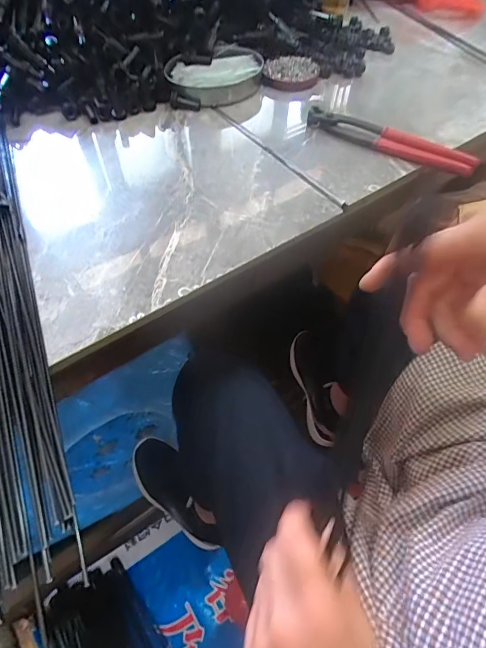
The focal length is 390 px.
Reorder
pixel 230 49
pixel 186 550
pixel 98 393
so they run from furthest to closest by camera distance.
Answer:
pixel 98 393 > pixel 186 550 > pixel 230 49

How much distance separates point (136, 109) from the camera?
0.502 m

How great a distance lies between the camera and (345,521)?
38.1 centimetres

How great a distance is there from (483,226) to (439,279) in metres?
0.041

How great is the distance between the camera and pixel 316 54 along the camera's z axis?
57.5 centimetres

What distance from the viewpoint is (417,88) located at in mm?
546

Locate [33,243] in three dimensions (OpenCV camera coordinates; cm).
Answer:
(-20.0, -7.7, 37.4)

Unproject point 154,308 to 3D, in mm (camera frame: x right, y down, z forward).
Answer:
(-75, -13, 333)

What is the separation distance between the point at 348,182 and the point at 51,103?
387mm

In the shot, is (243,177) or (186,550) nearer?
(243,177)

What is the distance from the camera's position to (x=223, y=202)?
41.3 centimetres

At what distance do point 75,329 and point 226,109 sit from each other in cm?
36.4

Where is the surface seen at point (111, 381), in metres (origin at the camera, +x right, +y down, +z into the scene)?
(-0.358, 0.156, 1.068)

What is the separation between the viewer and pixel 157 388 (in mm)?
1093

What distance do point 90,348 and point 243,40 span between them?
0.514m

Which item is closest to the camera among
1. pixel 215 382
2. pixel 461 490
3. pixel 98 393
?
pixel 461 490

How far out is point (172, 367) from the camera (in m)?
1.116

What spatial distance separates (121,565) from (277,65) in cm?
100.0

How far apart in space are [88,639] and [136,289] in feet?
2.608

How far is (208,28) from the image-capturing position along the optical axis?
0.539 m

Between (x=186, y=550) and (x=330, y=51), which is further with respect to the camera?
(x=186, y=550)

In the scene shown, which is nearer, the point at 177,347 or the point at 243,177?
the point at 243,177

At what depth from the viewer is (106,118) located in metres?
0.493
